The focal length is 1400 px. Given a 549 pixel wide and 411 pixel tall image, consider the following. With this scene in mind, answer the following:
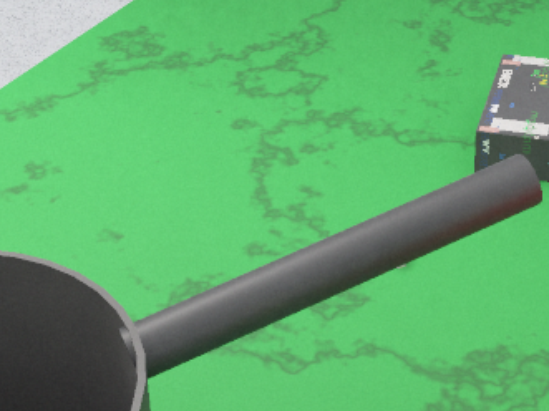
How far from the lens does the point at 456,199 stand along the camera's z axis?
0.543m

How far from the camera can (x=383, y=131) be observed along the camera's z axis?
2.636 feet

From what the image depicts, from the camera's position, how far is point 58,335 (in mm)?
581

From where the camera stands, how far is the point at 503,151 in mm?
751
